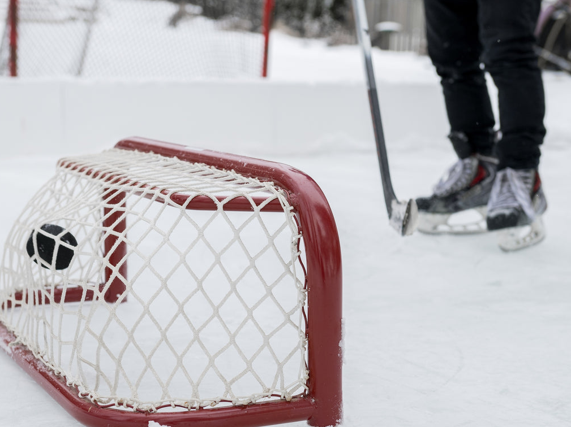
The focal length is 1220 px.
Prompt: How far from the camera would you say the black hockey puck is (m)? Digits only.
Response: 2.05

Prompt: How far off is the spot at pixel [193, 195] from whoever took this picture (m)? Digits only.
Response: 1.85

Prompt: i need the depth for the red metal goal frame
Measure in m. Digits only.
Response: 1.81

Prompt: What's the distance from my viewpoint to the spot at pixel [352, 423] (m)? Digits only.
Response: 1.84

